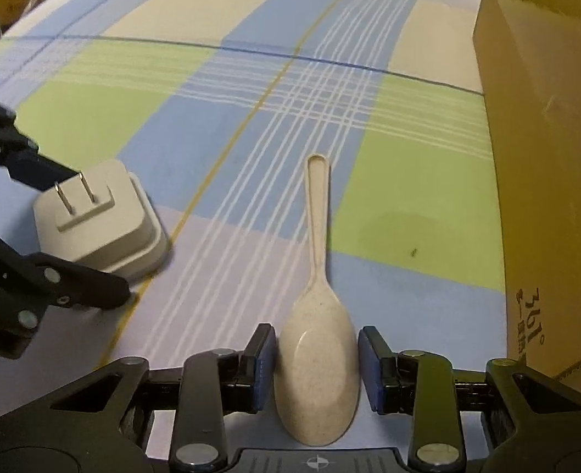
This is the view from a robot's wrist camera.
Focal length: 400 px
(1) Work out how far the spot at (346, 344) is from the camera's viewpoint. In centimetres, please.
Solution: Maybe 13.7 cm.
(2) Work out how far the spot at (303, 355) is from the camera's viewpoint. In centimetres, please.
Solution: Maybe 13.2 cm.
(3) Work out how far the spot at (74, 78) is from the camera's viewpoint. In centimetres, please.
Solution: Maybe 31.1 cm.
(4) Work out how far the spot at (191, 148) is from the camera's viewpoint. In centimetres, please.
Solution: Maybe 24.7 cm.
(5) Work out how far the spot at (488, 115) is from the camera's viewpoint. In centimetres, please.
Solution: Maybe 25.7 cm.
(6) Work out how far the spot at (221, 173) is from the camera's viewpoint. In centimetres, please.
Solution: Maybe 23.3 cm.
